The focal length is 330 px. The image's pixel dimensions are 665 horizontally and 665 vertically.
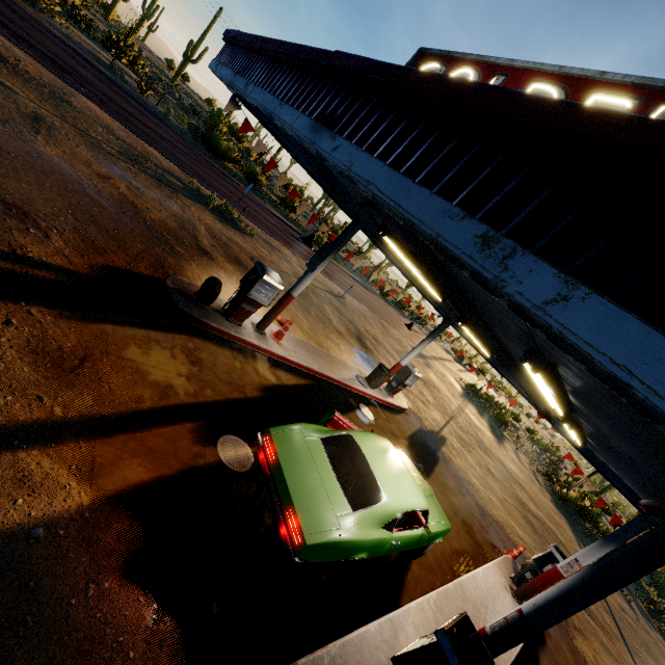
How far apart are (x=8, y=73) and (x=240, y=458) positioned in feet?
41.1

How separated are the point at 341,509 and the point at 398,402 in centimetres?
1001

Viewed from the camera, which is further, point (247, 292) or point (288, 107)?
point (247, 292)

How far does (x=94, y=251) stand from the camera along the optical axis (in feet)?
21.5

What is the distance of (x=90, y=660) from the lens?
104 inches

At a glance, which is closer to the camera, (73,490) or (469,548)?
(73,490)

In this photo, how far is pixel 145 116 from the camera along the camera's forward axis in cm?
1775

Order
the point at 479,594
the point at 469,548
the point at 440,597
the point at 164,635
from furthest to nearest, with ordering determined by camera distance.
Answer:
the point at 469,548 → the point at 479,594 → the point at 440,597 → the point at 164,635

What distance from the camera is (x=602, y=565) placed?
3625 millimetres

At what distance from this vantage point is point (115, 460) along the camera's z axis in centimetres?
391

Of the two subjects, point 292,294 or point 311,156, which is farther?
point 292,294

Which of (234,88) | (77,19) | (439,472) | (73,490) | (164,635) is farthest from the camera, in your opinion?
(77,19)

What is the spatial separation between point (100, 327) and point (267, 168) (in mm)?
5662

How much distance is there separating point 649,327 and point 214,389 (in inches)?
240

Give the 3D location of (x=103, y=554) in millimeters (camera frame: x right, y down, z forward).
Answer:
(-2190, 2120, 3178)

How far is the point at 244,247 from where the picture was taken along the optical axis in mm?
13891

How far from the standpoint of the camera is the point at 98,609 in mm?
2869

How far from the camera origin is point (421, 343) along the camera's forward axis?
42.1 ft

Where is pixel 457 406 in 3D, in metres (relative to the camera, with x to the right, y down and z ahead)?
(9.31, 5.52, 24.72)

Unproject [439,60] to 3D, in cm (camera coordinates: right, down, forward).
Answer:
(180, -460, 562)

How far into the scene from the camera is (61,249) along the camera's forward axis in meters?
5.86

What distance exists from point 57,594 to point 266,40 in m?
6.78

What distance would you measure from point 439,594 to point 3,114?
1387cm
